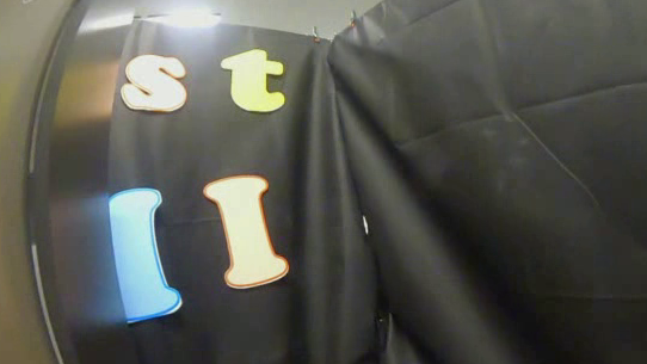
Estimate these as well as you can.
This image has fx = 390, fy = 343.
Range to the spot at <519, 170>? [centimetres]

61.4

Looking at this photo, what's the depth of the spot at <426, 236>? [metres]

0.848

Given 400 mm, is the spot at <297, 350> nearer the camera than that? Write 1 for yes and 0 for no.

0

